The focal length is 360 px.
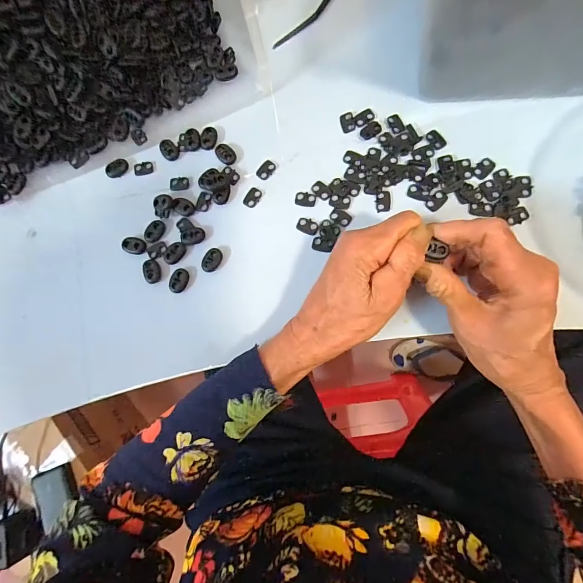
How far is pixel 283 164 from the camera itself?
325 mm

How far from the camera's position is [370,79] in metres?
0.320

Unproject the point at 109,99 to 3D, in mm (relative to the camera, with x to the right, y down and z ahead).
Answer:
(-167, -177, 329)

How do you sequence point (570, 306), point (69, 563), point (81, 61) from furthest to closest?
1. point (81, 61)
2. point (570, 306)
3. point (69, 563)

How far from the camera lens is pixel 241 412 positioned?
262 millimetres

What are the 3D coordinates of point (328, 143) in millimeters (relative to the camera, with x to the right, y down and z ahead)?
(33, -134, 323)

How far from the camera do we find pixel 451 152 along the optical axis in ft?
1.003

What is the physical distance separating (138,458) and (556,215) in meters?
0.375

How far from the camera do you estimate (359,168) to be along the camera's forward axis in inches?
12.40

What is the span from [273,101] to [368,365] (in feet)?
2.543

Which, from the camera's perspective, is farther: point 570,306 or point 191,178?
point 191,178

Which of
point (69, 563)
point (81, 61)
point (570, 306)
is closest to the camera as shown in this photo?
point (69, 563)

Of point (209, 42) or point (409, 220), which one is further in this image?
point (209, 42)

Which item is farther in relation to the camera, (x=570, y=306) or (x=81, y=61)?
(x=81, y=61)

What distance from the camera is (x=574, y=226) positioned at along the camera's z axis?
280mm

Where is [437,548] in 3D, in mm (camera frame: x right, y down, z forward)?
(126, 222, 309)

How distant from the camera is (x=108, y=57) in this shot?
32.2 cm

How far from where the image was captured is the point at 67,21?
0.309 metres

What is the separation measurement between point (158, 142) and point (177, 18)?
0.387ft

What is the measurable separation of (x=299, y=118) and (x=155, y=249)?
6.99 inches

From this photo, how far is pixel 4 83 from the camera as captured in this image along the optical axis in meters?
0.311

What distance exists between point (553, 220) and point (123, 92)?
1.273 ft

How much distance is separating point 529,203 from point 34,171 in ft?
1.447
